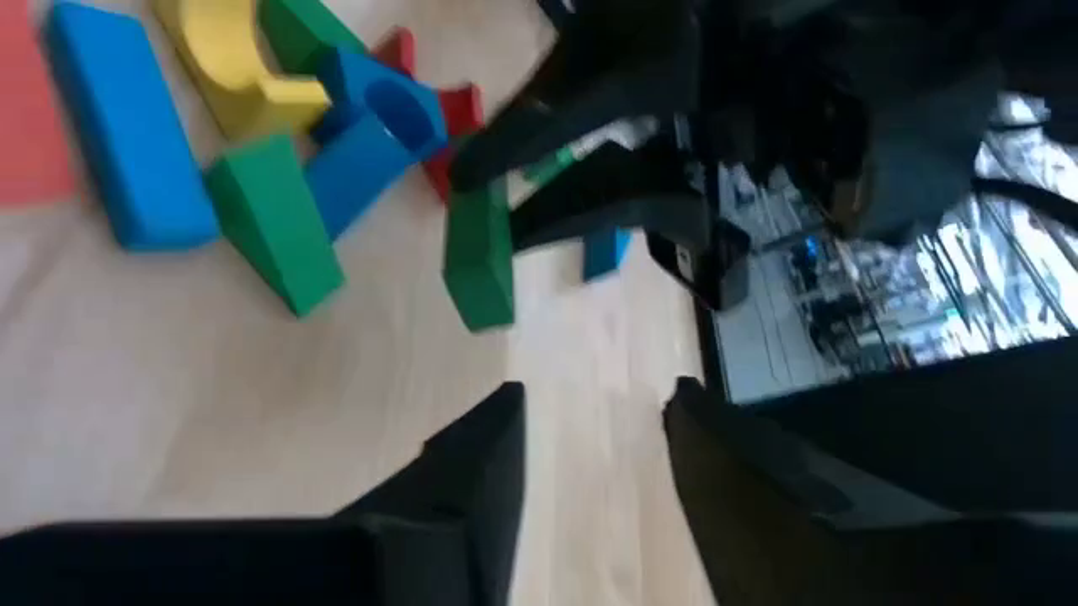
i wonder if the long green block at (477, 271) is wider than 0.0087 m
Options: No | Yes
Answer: Yes
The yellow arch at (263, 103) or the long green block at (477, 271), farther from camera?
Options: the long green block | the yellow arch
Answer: the yellow arch
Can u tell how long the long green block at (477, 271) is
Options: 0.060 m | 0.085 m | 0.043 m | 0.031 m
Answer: 0.043 m
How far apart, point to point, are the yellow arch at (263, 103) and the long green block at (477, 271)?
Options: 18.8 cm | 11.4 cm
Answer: 11.4 cm
